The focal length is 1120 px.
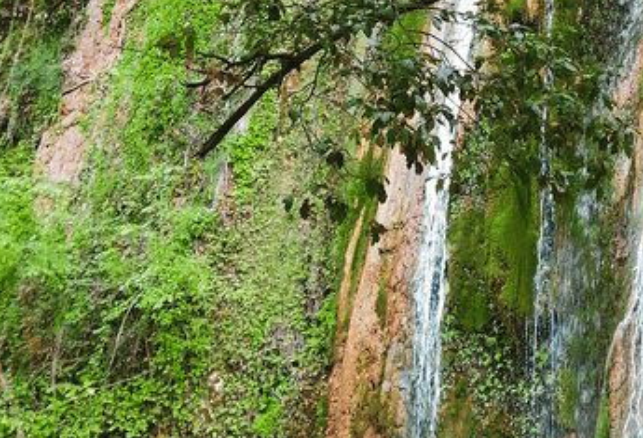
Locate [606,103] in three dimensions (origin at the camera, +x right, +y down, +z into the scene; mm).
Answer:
(1237, -501, 4810)

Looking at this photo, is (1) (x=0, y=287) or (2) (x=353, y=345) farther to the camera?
(1) (x=0, y=287)

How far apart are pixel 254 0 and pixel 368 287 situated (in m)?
6.55

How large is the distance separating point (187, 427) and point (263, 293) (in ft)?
5.39

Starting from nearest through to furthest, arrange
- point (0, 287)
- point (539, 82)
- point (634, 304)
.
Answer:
point (539, 82) < point (634, 304) < point (0, 287)

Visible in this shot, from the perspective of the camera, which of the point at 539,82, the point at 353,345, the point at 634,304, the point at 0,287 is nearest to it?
the point at 539,82

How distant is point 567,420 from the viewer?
9506 millimetres

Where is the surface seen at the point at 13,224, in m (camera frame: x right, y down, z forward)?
(-3.63, 0.07, 13.44)

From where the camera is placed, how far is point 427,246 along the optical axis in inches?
424

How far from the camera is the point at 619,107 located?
10.2 meters

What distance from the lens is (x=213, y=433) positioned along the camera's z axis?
11641mm

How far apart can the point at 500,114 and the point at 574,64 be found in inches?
16.7

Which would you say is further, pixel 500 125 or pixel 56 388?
pixel 56 388

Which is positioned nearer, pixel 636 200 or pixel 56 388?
pixel 636 200

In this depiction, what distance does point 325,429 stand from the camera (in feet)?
35.5

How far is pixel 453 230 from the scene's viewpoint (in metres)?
10.7

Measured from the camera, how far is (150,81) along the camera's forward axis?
14586 millimetres

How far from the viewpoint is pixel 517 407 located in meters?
9.88

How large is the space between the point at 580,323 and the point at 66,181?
7539 millimetres

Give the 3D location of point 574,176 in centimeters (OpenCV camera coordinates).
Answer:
(113, -19, 492)

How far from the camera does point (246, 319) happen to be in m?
12.1

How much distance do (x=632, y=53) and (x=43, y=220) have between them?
24.1ft

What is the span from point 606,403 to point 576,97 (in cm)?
477
